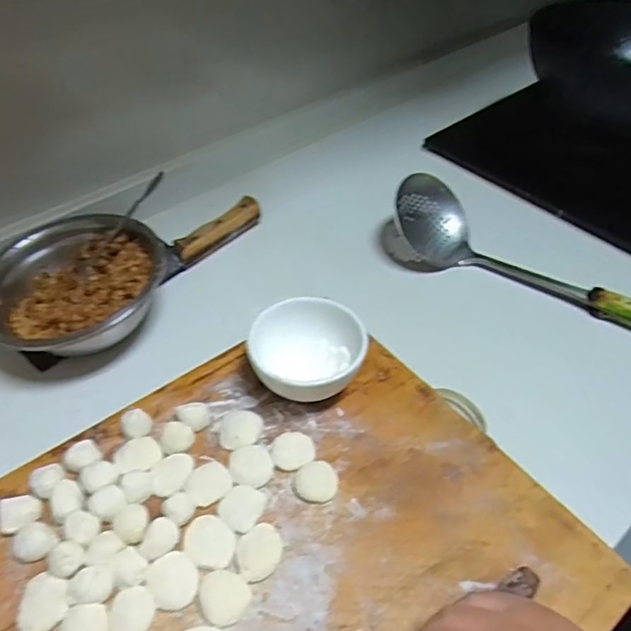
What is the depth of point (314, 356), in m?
0.443
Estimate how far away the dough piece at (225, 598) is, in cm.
36.6
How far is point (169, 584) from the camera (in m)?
0.367
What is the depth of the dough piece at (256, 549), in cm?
38.4
